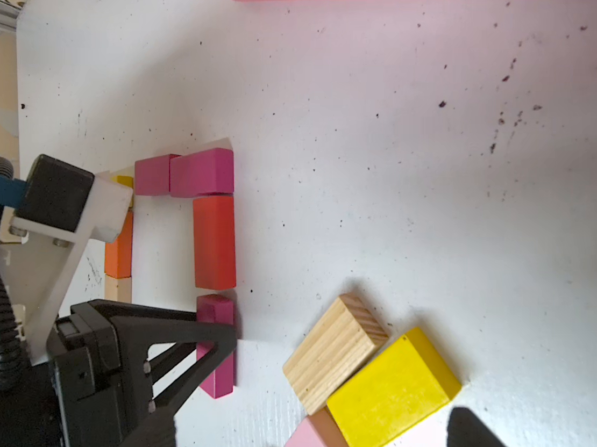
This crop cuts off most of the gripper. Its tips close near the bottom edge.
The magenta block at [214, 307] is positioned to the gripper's left.
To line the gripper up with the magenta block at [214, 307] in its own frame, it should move 6.1 centimeters left and 6.5 centimeters down.
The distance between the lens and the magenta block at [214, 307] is 24.2 centimeters.
